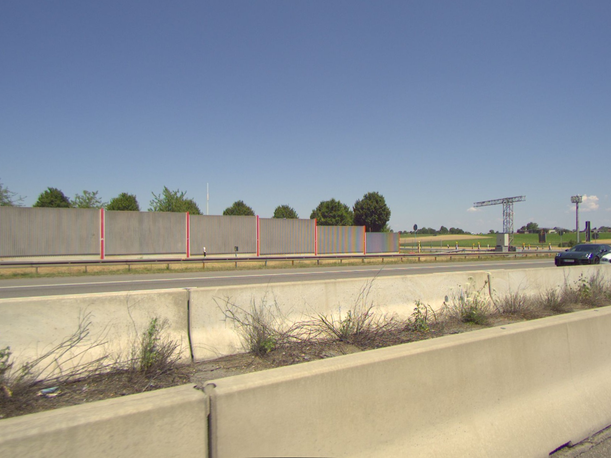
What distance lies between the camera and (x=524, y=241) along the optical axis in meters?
58.2

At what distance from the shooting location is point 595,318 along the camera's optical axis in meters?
3.47

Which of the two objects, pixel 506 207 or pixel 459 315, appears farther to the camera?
pixel 506 207

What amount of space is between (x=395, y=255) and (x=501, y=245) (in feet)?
73.4

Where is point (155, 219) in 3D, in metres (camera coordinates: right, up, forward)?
(-11.22, 0.69, 27.77)

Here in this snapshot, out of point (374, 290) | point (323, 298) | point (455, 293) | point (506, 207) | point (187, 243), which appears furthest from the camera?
point (506, 207)

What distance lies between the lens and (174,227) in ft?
93.5

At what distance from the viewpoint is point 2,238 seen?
22773mm

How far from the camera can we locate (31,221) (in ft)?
77.3

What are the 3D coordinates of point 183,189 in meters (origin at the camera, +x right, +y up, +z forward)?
(-17.83, 5.55, 54.27)

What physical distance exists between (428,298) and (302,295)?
2634 millimetres

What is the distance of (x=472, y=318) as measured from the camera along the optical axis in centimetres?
655

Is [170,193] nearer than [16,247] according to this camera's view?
No

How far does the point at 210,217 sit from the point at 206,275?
14663 mm

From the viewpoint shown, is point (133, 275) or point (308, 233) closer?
point (133, 275)

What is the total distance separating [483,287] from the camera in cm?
761

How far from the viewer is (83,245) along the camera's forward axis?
25106mm

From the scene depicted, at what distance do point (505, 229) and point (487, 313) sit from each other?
144 feet

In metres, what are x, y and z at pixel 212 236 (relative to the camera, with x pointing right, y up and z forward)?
(-7.53, -0.59, 30.11)

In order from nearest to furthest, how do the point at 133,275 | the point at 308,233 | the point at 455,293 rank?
the point at 455,293
the point at 133,275
the point at 308,233

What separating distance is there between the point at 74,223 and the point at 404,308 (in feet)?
83.3

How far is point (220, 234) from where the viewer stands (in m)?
30.5

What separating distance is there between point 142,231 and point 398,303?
2489 cm
